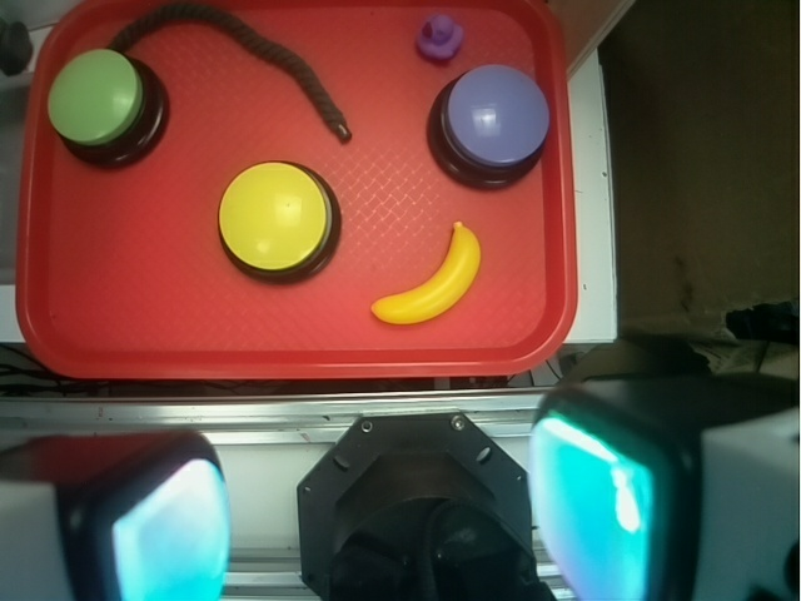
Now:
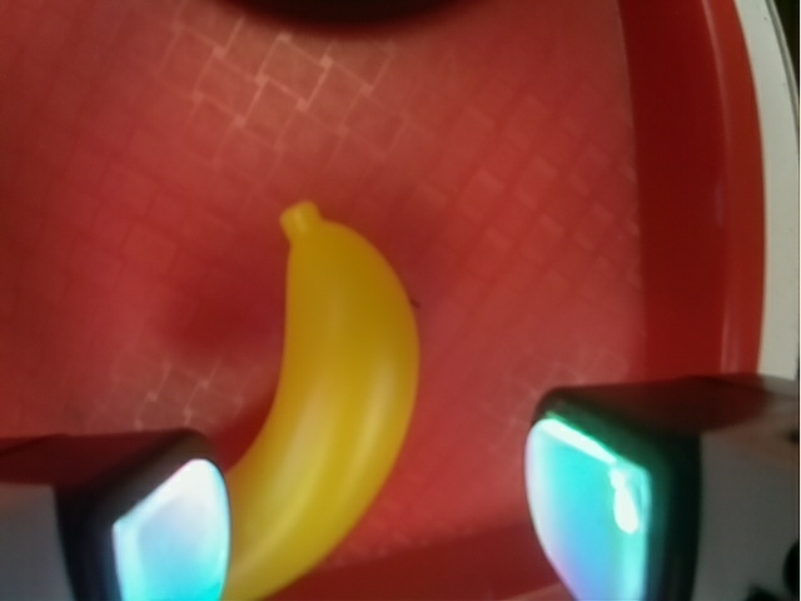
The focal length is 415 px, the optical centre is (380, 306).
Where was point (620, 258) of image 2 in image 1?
[539, 261]
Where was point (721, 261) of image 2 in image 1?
[563, 259]
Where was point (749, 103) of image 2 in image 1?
[572, 220]
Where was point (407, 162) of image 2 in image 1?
[483, 221]
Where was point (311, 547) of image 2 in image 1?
[443, 302]
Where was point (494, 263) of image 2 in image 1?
[502, 253]
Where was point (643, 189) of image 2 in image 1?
[547, 243]
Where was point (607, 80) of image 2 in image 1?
[539, 213]
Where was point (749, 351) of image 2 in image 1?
[573, 287]
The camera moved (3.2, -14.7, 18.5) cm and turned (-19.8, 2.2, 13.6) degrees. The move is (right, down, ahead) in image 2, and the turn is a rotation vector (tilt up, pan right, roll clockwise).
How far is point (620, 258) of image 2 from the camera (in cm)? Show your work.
Same point in image 1: (539, 261)
Lens distortion: small
With the camera's turn undone = (539, 261) rotated by (19.8, -2.2, -13.6) degrees = (504, 66)
Shift in y = 66 - 258 = -192 px
Pixels from centre = 66 - 306 = -240 px
Depth = (focal length · move down - pixels from centre · move ahead) / shift = (415 · (-14.7) - (-240) · 18.5) / (-192) = (-6100.5 - (-4440)) / (-192) = -1660.5 / (-192) = 8.6 cm
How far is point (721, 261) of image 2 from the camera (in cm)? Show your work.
Same point in image 1: (563, 259)
Lens distortion: too large to triangulate
Depth ≈ 7.3 cm
